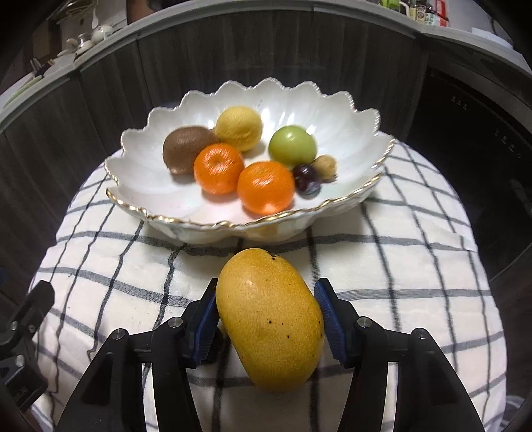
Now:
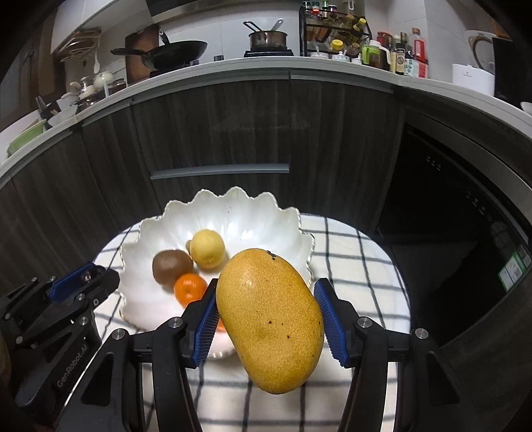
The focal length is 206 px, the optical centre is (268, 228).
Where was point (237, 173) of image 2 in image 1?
hidden
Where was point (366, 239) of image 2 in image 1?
[410, 148]
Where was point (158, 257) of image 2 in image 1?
[172, 134]
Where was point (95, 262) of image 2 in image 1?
[89, 180]
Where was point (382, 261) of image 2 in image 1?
[431, 169]
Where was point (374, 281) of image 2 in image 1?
[431, 184]
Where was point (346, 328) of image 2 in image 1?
on the gripper
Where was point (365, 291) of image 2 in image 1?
[426, 191]
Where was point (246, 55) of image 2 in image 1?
out of view
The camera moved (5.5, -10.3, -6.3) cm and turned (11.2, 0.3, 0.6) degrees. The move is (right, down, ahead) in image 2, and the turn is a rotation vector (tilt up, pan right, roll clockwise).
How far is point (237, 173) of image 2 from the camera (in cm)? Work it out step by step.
In image 1: hidden, so can't triangulate
Depth by eye ≈ 74.5 cm
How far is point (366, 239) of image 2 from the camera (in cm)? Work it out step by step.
In image 1: (410, 148)
Lens distortion: too large to triangulate
Depth by eye ≈ 35.6 cm
